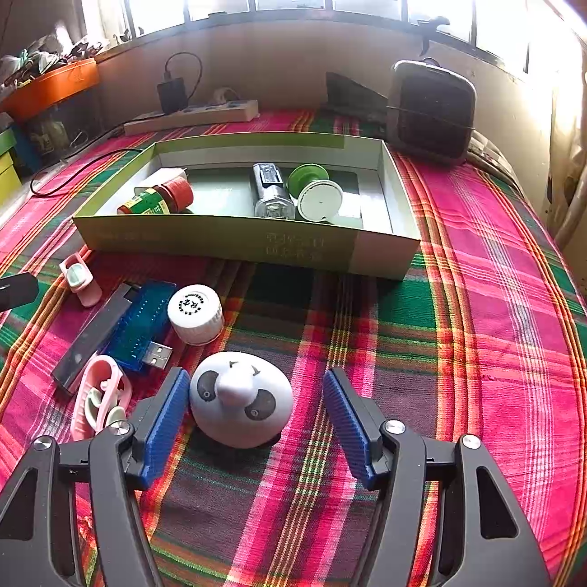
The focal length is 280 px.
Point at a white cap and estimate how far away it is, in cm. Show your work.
Location: (193, 308)
Opposite edges: (185, 287), (208, 342)
Size in pixels = sqrt((208 - 185)^2 + (342 - 287)^2) = 60 px
Physical size ≈ 3.0 cm
Depth = focal length * physical size / size in pixels = 280 * 3.0 / 60 = 14.0 cm
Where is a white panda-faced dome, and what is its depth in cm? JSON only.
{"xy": [241, 396], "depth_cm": 9.3}
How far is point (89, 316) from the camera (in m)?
0.162
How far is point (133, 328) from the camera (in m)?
0.139
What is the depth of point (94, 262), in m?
0.195
